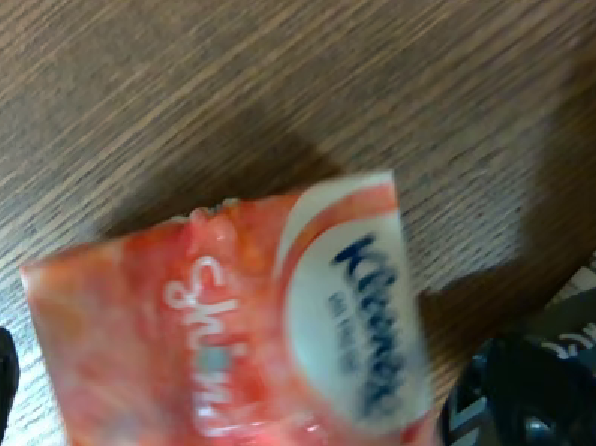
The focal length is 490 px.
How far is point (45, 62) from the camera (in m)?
0.117
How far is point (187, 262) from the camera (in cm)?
8.8
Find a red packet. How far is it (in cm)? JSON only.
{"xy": [228, 321], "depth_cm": 8.6}
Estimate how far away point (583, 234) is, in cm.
11.4
